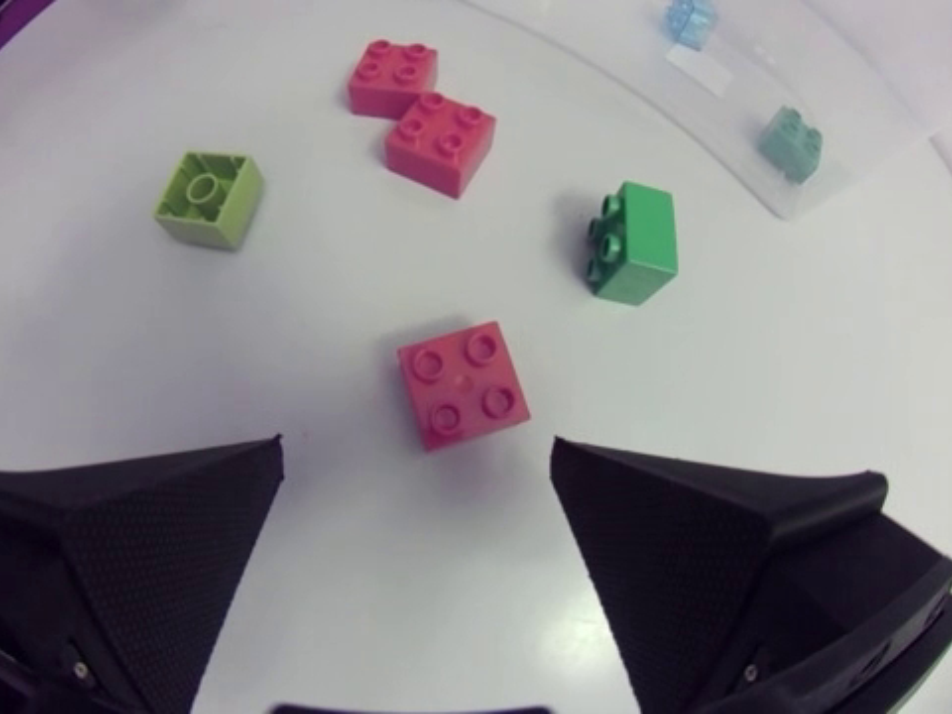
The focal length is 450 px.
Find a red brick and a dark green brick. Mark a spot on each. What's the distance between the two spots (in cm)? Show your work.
Red brick: at (461, 387), depth ≈ 12.9 cm
Dark green brick: at (635, 242), depth ≈ 12.8 cm
Gap in the image plane ≈ 7.1 cm
Depth gap = 12.9 − 12.8 = 0.1 cm
Total distance = √(gap in the image plane² + depth gap²) = √(7.1² + 0.1²) = 7.1 cm
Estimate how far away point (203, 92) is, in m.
0.191
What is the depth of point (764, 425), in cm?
14.1
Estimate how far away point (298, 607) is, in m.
0.127
